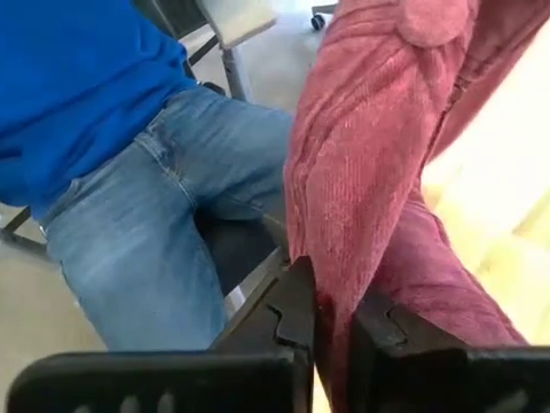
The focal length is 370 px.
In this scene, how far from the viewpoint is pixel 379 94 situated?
0.103m

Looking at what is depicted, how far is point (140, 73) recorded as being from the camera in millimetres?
598

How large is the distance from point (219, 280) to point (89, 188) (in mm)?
247

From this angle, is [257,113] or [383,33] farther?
[257,113]

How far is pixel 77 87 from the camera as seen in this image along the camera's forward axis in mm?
543

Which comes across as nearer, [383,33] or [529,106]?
[383,33]

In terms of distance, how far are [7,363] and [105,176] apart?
1.058 meters

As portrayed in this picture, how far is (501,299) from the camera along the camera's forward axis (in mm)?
225

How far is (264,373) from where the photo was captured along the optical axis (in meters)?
0.034

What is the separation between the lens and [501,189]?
26.5 centimetres

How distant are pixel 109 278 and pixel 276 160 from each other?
0.300 metres

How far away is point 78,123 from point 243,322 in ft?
1.910

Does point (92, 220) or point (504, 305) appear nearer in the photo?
point (504, 305)

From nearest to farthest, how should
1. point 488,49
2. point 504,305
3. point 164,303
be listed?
1. point 488,49
2. point 504,305
3. point 164,303

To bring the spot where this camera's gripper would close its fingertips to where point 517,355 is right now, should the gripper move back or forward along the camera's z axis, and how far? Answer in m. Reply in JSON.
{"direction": "back", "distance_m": 0.074}

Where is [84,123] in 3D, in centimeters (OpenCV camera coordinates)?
(-28.4, -12.4, 55.6)

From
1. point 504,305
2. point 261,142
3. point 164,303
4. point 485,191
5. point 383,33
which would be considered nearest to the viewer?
point 383,33

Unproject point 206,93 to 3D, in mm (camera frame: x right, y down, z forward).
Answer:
(-125, -207, 684)

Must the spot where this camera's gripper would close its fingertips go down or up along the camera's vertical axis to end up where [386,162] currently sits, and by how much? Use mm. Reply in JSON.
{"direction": "up", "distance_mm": 30}

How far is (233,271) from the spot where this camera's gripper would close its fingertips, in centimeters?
52.1

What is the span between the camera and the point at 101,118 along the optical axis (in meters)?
0.568

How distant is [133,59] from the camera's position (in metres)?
0.591

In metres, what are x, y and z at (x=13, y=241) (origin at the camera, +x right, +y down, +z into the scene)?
(-0.495, 0.066, 0.706)

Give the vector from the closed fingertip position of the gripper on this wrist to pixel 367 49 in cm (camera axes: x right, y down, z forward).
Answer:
(1.5, -6.5, 0.1)

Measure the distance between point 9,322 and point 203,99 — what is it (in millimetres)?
1203

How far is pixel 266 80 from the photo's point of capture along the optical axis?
1.640 m

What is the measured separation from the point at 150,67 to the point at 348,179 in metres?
0.603
